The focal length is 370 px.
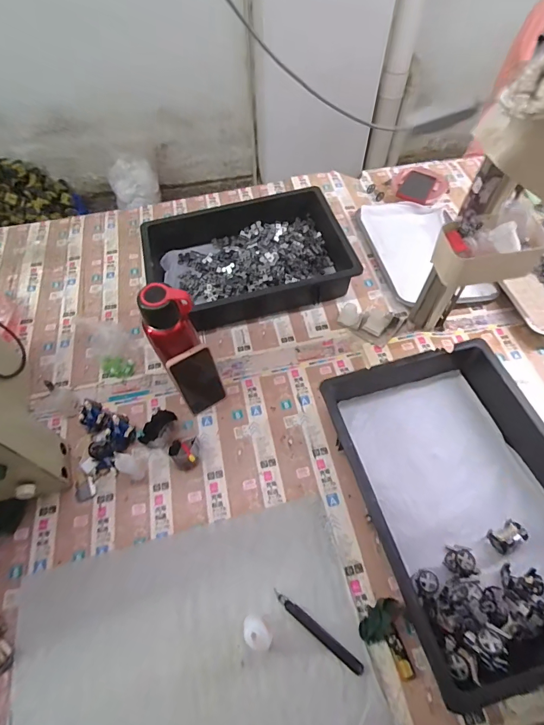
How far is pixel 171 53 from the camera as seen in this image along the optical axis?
1.606 m

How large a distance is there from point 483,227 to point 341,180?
596mm

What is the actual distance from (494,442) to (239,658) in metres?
0.522

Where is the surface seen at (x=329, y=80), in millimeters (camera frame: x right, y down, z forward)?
(254, -1238, 1643)

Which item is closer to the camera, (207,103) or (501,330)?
(501,330)

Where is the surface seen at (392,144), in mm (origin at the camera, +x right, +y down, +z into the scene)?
(611, -1108, 1904)

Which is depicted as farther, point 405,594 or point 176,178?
point 176,178

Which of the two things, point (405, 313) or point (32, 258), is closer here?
point (405, 313)

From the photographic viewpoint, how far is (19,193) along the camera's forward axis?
67.14 inches

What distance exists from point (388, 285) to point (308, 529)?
0.550 meters

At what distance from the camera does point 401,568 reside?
1.630 ft

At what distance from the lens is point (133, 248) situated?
38.17 inches

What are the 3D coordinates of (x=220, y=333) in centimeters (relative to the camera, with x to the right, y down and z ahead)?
(-11.3, -6.4, 82.3)

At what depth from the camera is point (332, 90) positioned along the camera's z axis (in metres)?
1.671

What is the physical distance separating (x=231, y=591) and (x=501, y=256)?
2.061 ft

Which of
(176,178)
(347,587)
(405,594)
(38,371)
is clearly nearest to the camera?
(405,594)

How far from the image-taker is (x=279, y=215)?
0.936m

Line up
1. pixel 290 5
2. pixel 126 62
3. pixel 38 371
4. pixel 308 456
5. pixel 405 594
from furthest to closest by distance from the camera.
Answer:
pixel 126 62 → pixel 290 5 → pixel 38 371 → pixel 308 456 → pixel 405 594

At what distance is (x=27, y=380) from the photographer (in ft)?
2.453

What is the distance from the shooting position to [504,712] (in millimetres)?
479

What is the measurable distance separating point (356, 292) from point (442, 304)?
7.34 inches

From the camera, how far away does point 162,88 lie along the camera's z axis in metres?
1.709

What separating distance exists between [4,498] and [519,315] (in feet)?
3.448
